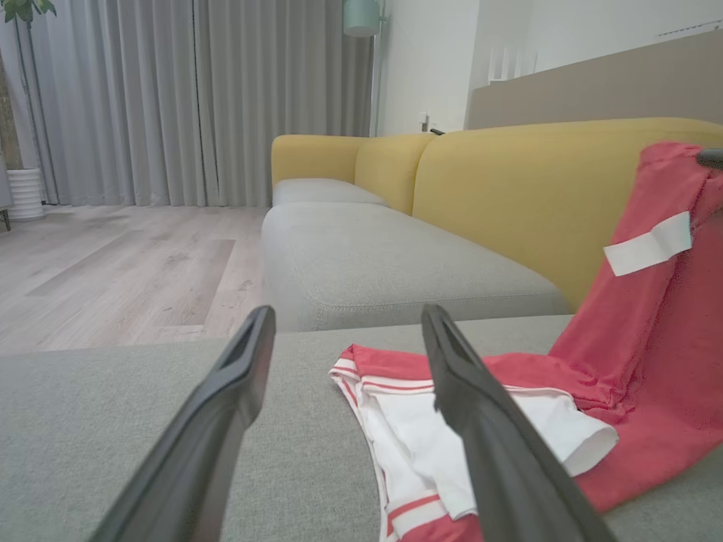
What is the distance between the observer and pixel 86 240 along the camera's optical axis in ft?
6.897

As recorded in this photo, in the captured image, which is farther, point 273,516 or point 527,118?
point 527,118

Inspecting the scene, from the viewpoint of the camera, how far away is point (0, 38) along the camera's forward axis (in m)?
2.596

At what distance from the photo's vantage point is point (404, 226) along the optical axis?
1.118 meters

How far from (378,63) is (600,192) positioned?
3052mm

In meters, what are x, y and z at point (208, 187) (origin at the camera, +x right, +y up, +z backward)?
(-1.449, 0.797, -3.440)

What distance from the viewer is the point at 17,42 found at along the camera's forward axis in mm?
2767

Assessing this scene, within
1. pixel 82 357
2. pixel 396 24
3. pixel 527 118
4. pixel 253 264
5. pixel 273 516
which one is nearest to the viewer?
pixel 273 516

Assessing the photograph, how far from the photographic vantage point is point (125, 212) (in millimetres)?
2968

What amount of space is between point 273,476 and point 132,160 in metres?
3.785

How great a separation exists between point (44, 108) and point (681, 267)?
4.198 m

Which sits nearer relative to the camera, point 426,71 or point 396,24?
point 426,71

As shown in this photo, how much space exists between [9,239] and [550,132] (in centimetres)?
277.3

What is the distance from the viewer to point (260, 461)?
9.16 inches

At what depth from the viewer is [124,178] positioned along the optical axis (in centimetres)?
326.2

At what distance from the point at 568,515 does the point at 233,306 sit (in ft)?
4.611

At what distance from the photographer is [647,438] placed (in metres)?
0.247

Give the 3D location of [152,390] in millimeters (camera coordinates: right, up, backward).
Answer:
(-180, -103, -302)

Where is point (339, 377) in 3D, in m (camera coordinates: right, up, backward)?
(-0.019, -0.091, -0.310)

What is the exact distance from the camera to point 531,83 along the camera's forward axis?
1408mm

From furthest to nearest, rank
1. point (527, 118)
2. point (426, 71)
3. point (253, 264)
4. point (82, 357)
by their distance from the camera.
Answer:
point (426, 71)
point (253, 264)
point (527, 118)
point (82, 357)

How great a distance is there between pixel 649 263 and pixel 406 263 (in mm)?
496

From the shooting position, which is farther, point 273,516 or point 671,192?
point 671,192
